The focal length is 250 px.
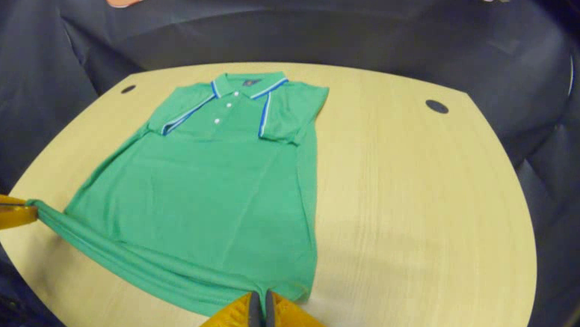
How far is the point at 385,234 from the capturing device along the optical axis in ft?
0.78

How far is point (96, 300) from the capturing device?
16.9 centimetres

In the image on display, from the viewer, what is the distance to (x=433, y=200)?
0.27 m

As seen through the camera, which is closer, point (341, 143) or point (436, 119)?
point (341, 143)

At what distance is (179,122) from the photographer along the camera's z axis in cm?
41.7

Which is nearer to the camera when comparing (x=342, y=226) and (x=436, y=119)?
(x=342, y=226)

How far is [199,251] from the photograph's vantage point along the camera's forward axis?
230 mm

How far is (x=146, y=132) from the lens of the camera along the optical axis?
0.41 m

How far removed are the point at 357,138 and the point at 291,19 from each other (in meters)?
0.41

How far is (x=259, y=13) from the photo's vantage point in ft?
1.65

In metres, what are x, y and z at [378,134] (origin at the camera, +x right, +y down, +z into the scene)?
(0.143, -0.055, 0.365)

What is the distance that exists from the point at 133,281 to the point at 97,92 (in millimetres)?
873

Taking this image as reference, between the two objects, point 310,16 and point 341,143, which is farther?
point 310,16

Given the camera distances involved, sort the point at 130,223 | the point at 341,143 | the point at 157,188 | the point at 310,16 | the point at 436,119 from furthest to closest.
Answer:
the point at 310,16 → the point at 436,119 → the point at 341,143 → the point at 157,188 → the point at 130,223

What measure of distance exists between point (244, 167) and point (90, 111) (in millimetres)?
653

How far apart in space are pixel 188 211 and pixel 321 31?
1.806 ft

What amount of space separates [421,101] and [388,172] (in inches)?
10.83

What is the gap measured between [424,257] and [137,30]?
93.9 centimetres

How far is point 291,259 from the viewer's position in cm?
22.3

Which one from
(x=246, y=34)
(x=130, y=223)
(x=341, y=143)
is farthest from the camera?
(x=246, y=34)

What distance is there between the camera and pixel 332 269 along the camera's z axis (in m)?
0.21

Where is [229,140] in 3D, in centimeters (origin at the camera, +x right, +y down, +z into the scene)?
(-9.5, -4.3, 36.8)

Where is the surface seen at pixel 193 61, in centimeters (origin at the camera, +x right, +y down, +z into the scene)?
(-29.2, -38.0, 66.0)
